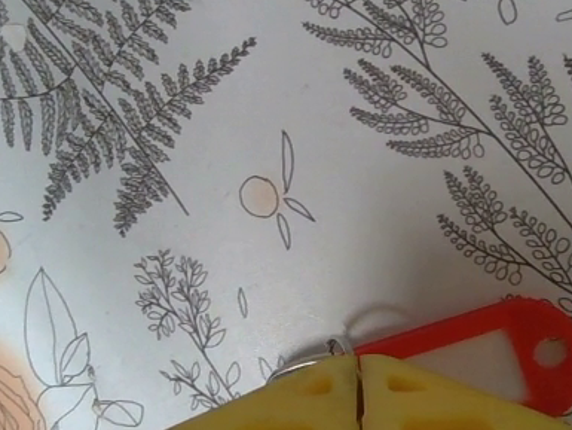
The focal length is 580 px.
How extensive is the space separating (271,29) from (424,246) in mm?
51

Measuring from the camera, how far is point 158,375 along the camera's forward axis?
12.8 cm

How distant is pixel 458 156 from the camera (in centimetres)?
10.2

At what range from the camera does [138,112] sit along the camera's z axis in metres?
0.12

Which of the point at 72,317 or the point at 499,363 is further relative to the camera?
the point at 72,317

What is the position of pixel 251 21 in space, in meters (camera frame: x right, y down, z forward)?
(-0.007, -0.038, 0.113)

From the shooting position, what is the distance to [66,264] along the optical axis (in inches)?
5.27

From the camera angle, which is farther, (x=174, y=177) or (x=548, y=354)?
(x=174, y=177)

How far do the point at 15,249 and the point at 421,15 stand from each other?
102mm

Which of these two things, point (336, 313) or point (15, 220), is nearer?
point (336, 313)

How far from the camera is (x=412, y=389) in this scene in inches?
3.16

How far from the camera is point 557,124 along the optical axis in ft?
0.31

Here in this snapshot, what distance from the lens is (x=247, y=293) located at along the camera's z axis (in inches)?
4.69

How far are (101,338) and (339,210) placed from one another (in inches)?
2.38

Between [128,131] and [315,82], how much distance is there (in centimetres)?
4.2

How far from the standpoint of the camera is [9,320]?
0.14 m

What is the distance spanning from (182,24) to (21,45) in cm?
4.0

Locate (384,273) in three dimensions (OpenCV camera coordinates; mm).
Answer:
(18, 11, 109)

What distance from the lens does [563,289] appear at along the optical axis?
0.10m

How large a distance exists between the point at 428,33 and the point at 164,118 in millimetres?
56

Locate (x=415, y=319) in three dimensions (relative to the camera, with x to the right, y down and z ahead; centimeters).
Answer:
(2.4, 1.9, 10.8)
